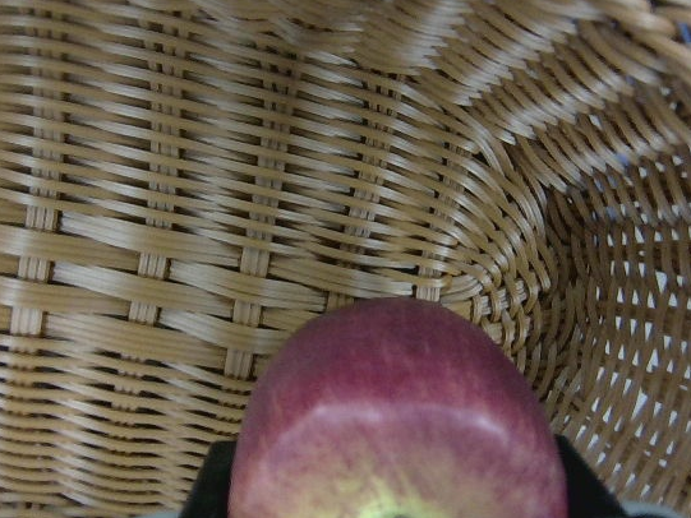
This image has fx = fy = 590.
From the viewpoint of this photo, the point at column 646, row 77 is 0.148 m away.
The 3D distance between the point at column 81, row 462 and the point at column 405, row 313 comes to 0.137 m.
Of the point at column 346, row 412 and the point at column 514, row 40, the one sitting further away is the point at column 514, row 40.
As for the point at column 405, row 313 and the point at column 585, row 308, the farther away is the point at column 585, row 308.
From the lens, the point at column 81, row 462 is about 0.206 m away.
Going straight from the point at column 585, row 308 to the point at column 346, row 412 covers 0.140 m.
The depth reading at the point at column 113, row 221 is 0.183 m.
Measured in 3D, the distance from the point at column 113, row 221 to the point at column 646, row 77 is 0.155 m.
